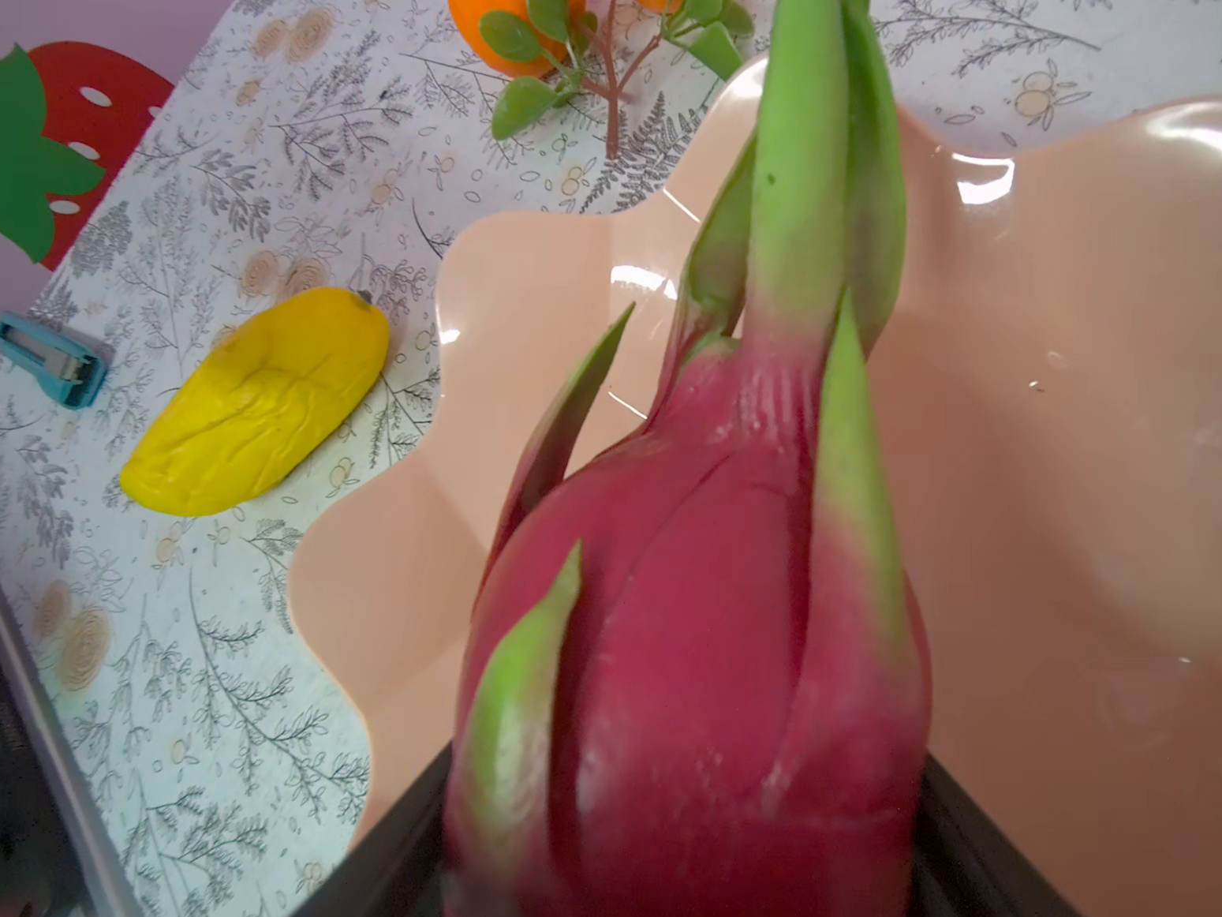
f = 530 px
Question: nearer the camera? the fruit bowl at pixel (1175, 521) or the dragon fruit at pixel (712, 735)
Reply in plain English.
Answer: The dragon fruit, by the look of it.

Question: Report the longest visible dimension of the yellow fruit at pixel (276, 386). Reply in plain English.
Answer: Maybe 12.2cm.

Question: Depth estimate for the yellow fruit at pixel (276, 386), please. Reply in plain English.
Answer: Maybe 21.9cm.

